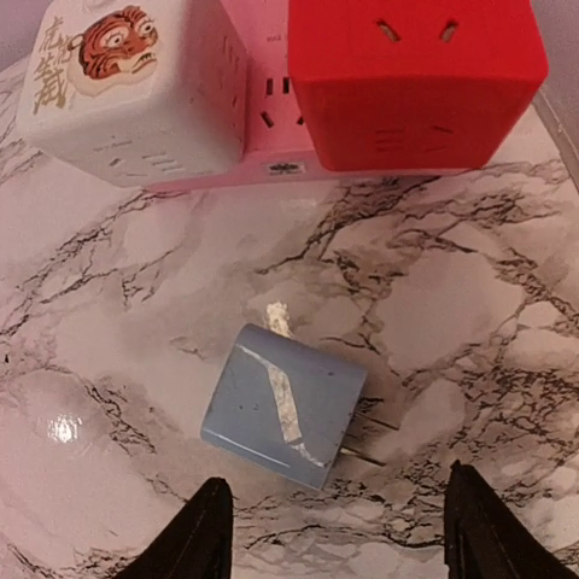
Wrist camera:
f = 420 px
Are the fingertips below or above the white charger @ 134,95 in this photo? In the photo, the fingertips are below the white charger @ 134,95.
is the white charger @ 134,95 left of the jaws yes
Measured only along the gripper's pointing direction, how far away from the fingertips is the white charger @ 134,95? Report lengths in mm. 35 mm more.
